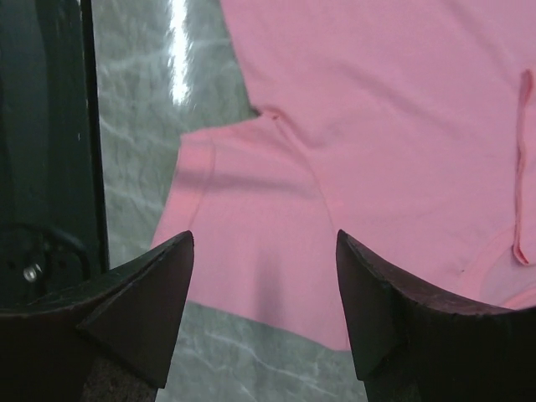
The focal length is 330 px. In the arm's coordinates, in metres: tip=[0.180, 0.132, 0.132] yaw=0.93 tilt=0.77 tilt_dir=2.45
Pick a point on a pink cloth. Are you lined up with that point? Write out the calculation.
Pink cloth: pixel (391, 137)
Where the gripper would land if lowered straight down: (262, 205)
Offset right in the picture ≈ 0.106 m
Offset up in the picture ≈ 0.057 m
Picture right, in the arm's axes = (cos(yaw), sin(yaw)) = (cos(0.93), sin(0.93)) = (0.598, 0.802)
Picture up, in the arm's axes = (-sin(yaw), cos(yaw)) = (-0.802, 0.598)
Move = offset right * picture right + offset up * picture up = 0.106 * (0.598, 0.802) + 0.057 * (-0.802, 0.598) = (0.018, 0.119) m
Goal = tip + move = (0.180, 0.132) + (0.018, 0.119) = (0.198, 0.251) m
Distance to move = sqrt(0.018^2 + 0.119^2) = 0.120 m
Lined up (within 0.02 m)? 0.120 >= 0.02, so no
